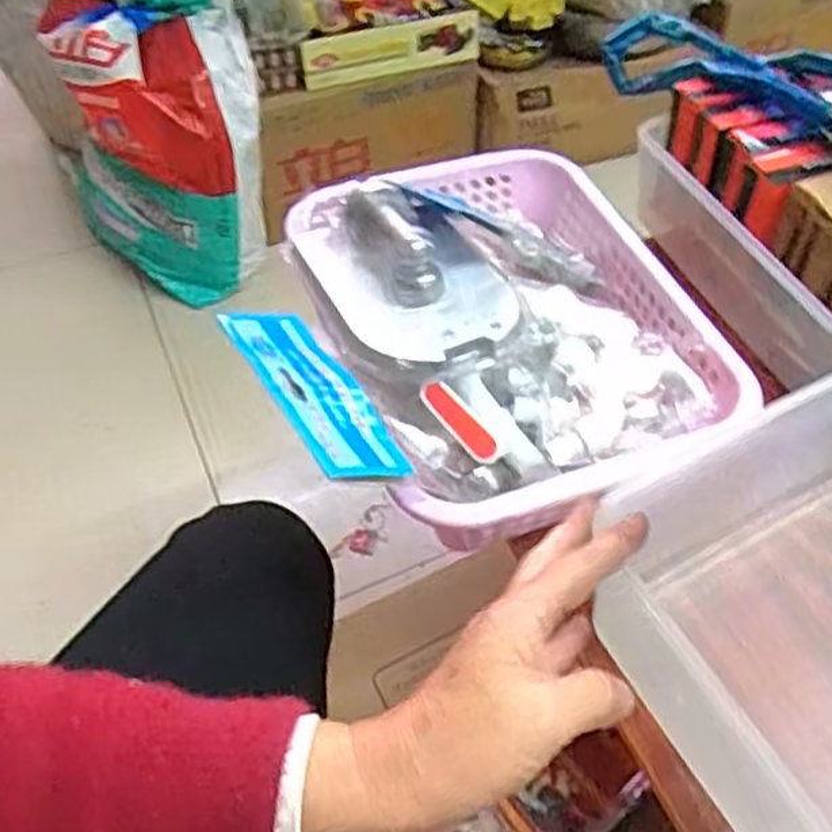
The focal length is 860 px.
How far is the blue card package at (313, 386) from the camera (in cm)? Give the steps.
Edges: (218, 315), (409, 475)
Physical size ≈ 12.6 cm
Size in the image = √((409 - 218)² + (475 - 315)²) = 249 px
Depth = focal length × physical size / size in the image = 860 × 12.6 / 249 = 43.5 cm
